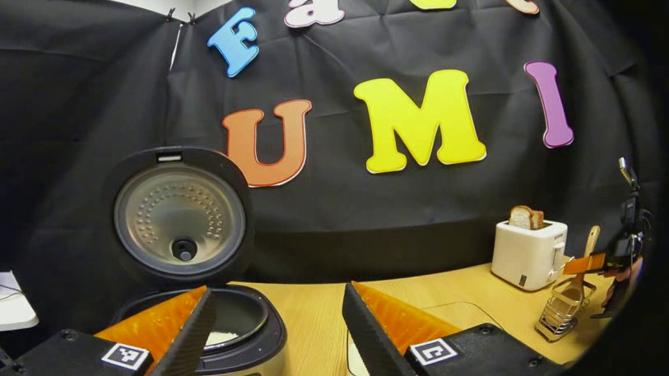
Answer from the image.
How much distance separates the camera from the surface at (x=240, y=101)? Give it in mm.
about 855 mm
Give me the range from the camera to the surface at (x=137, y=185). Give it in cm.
about 27.5 cm
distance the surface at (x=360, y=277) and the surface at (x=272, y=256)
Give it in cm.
about 28.1 cm
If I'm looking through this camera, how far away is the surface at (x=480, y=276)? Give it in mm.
about 601 mm
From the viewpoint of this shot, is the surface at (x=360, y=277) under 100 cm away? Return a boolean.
true
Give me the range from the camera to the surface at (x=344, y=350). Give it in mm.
about 386 mm
